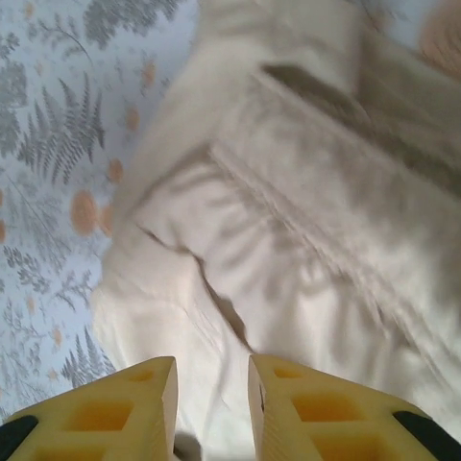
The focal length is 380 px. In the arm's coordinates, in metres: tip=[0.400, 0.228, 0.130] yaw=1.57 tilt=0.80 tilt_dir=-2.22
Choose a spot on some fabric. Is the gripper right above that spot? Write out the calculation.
Fabric: at (311, 223)
Spot straight below the gripper: (305, 329)
Offset right in the picture ~ -0.001 m
Offset up in the picture ~ 0.039 m
Picture right, in the arm's axes = (cos(yaw), sin(yaw)) = (cos(1.57), sin(1.57)) = (0.001, 1.000)
Picture up, in the arm's axes = (-sin(yaw), cos(yaw)) = (-1.000, 0.001)
Move = offset right * picture right + offset up * picture up = -0.001 * (0.001, 1.000) + 0.039 * (-1.000, 0.001) = (-0.039, -0.001) m
New position = tip + move = (0.400, 0.228) + (-0.039, -0.001) = (0.361, 0.227) m
Distance to move = sqrt((-0.039)**2 + (-0.001)**2) = 0.039 m
Lined up (within 0.02 m)? 0.039 >= 0.02, so no
